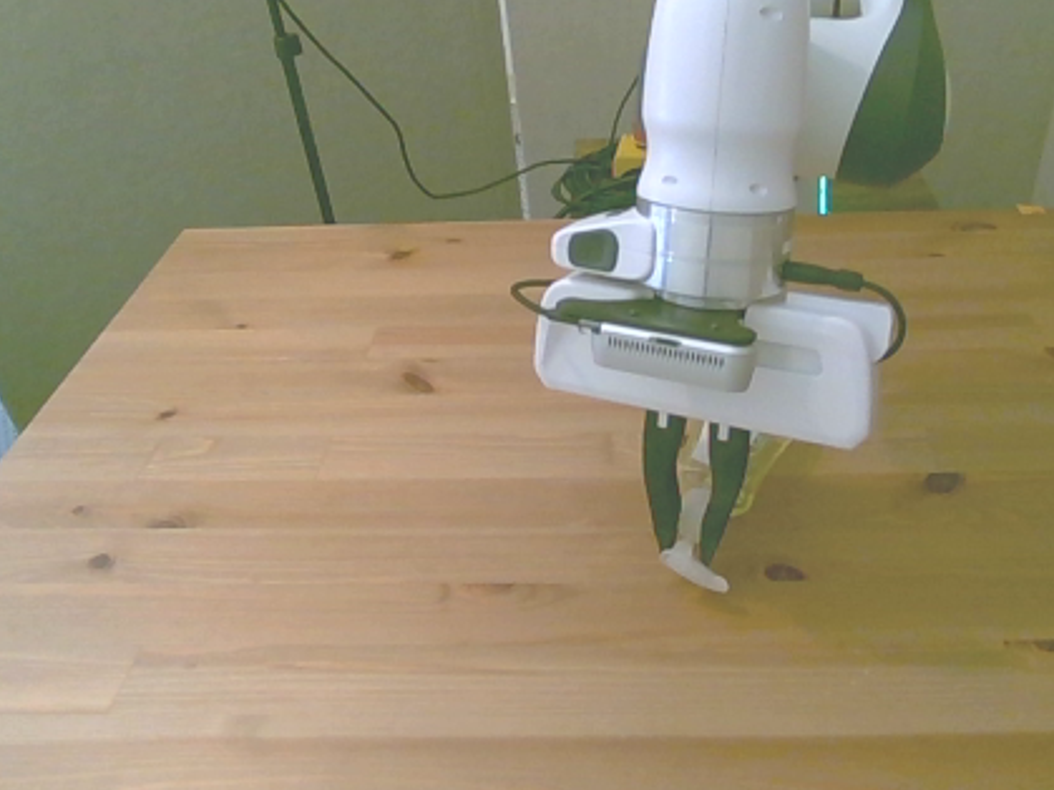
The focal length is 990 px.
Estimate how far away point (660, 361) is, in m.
0.56
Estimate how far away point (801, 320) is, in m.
0.52
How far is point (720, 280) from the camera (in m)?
0.51
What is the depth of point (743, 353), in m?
0.54
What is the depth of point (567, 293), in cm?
56.6
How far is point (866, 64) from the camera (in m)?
0.56
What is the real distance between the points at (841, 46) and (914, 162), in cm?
7.9
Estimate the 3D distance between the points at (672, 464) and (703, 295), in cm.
11.9
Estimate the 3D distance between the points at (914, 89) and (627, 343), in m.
0.21
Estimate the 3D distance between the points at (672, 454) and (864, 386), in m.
0.12
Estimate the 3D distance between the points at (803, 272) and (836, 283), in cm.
1.8
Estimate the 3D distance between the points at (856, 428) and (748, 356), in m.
0.07
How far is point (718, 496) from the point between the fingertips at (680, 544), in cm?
4.8
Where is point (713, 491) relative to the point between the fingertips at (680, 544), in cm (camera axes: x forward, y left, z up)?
-2.9, -1.7, 3.8
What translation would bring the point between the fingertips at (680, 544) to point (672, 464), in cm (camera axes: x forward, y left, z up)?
-2.3, 0.6, 5.3
